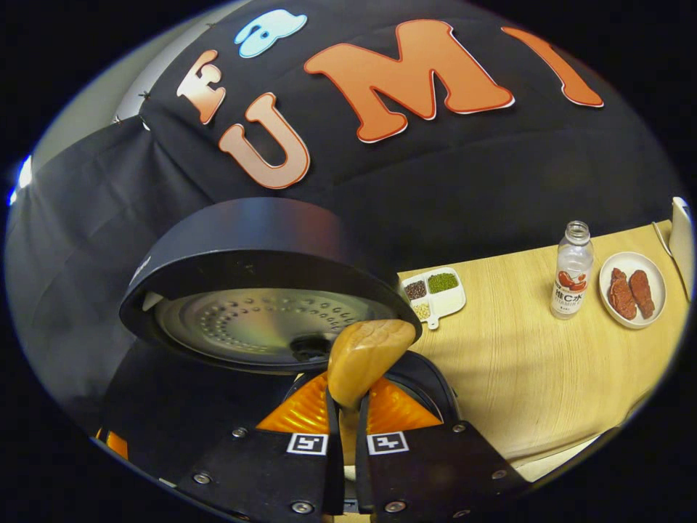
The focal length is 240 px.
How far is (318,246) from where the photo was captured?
8.5cm

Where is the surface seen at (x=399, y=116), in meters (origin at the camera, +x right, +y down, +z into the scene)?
(0.104, -0.332, 0.379)

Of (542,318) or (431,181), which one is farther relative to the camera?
(431,181)

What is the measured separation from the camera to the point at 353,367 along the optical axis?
9.3 cm

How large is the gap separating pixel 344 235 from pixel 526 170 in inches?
19.72

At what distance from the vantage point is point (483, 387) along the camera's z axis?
0.867ft

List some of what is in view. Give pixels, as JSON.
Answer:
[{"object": "worktop", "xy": [531, 378]}]

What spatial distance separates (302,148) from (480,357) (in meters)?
0.62

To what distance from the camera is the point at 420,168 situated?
45.2 cm

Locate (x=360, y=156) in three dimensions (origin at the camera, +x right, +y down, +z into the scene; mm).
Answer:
(28, -267, 476)

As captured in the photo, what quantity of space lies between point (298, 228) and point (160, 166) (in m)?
1.00

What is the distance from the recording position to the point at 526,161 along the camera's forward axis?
33.9 centimetres

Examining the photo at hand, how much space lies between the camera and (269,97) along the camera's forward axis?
0.41m

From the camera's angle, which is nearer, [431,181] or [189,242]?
[189,242]

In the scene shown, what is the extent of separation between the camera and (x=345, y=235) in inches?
4.00

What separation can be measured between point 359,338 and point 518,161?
51.4 cm

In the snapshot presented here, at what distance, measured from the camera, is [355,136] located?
1.452 feet

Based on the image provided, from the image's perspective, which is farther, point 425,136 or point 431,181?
point 431,181
